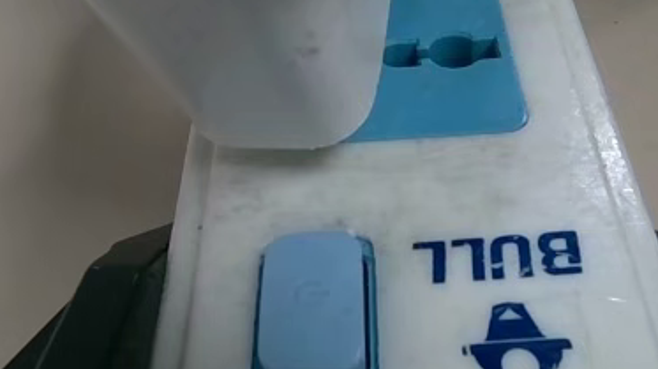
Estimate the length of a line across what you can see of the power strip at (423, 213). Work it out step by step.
Actual size ≈ 5.4 cm
Edge pixels: (162, 306), (620, 145)
Size in pixels = √((620 − 162)² + (306 − 145)²) = 485 px
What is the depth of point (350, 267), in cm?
6.9
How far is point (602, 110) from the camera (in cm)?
8.3
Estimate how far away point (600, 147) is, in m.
0.08
